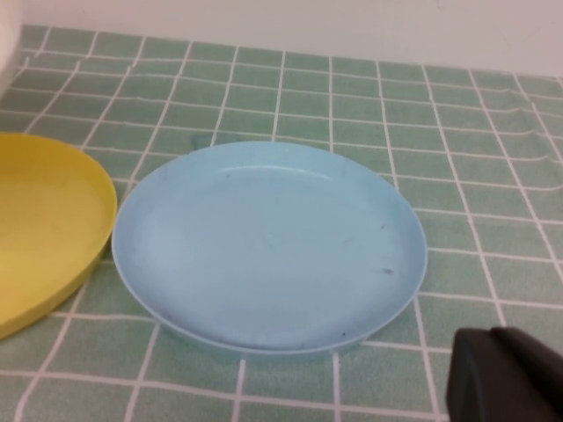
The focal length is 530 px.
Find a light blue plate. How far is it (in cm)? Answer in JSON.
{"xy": [269, 245], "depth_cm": 34.1}
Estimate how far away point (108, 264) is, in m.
0.318
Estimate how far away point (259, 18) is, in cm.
56.9
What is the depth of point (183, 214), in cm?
35.5
